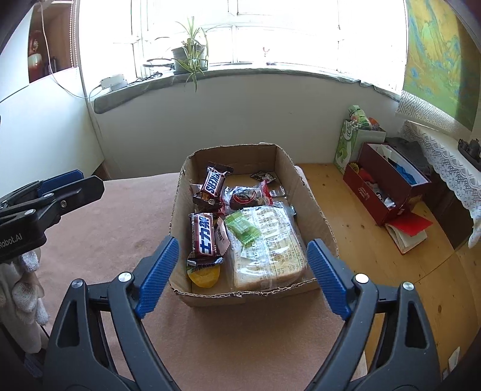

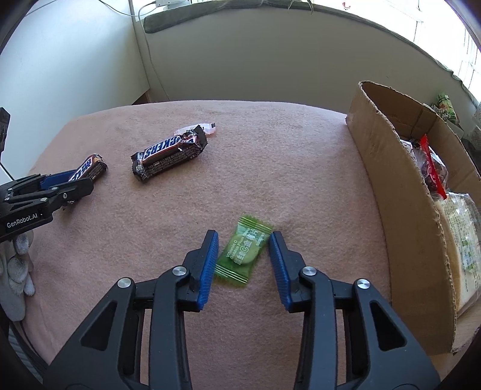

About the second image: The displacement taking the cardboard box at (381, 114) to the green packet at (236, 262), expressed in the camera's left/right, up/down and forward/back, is 4.4 in left, 4.1 in down and 0.3 in forward.
